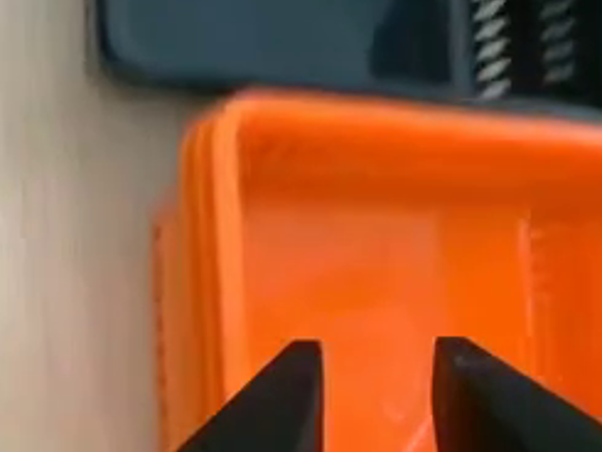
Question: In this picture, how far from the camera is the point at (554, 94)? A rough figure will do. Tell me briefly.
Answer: The point at (554, 94) sits 23 cm from the camera.

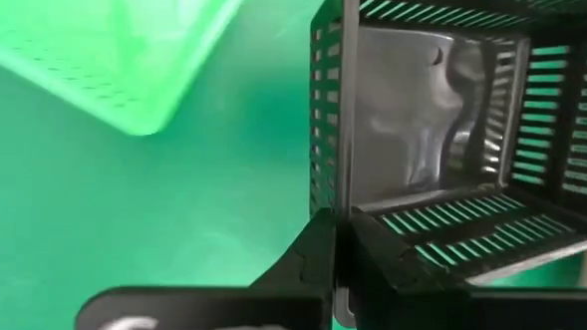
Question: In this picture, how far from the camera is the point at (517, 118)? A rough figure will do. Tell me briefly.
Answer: The point at (517, 118) sits 21 cm from the camera.

